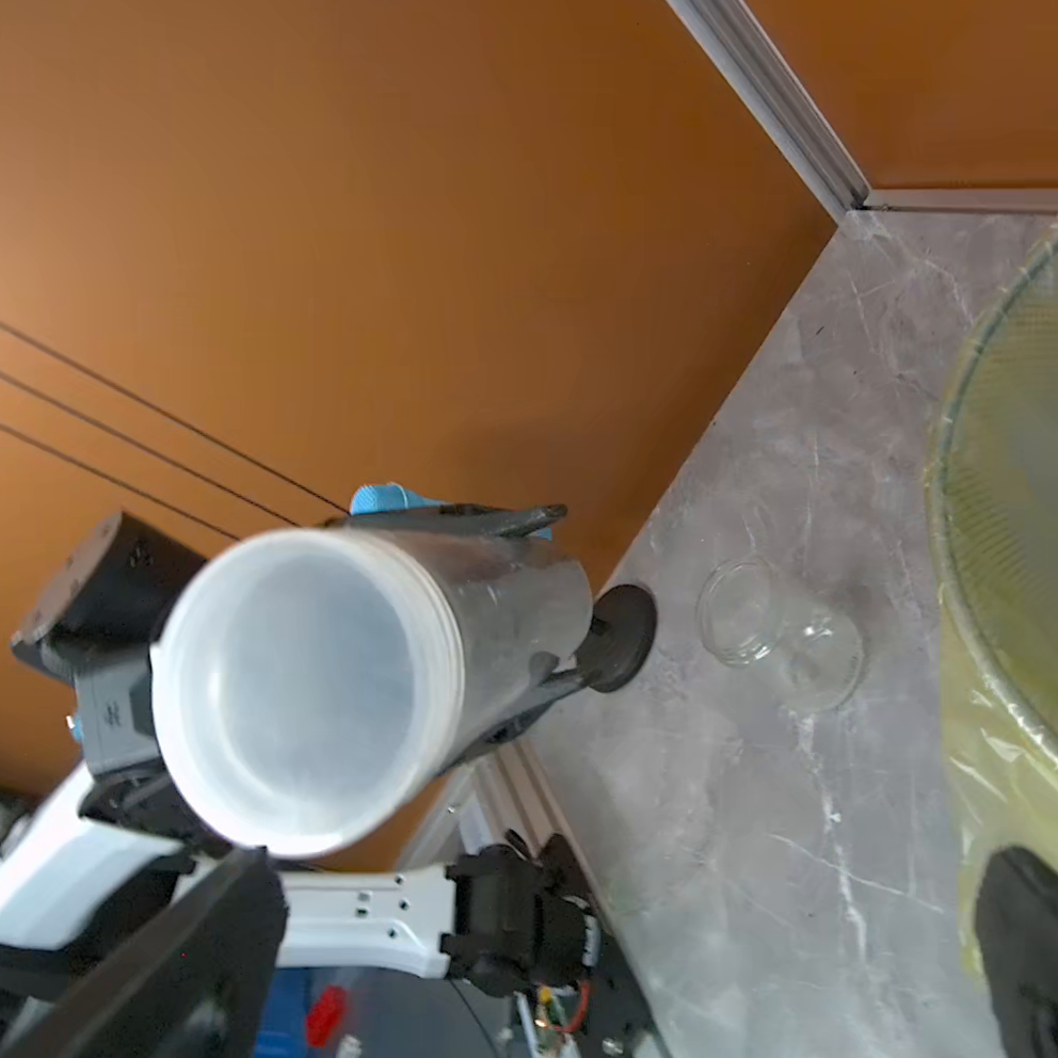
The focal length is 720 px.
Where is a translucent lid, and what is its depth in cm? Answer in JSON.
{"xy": [304, 656], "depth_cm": 13.0}
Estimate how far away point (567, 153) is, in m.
0.744
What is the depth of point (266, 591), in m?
0.129
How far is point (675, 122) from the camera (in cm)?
78.7
